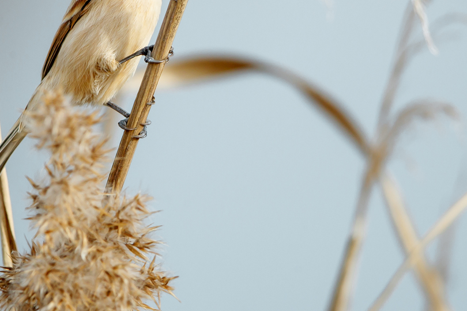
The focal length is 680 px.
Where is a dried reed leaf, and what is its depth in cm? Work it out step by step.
Location: (237, 65)
Edge pixels: (136, 74), (361, 128)
Apparent size = sqrt((361 - 136)^2 + (128 - 74)^2) = 231 px
Real size: about 7.2 cm
Distance from the camera = focal length * real size / apparent size = 680 * 7.2 / 231 = 21.2 cm
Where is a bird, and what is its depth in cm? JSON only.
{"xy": [101, 27], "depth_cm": 24.4}
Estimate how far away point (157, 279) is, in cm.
15.6
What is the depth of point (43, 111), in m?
0.147
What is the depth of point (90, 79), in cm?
24.9
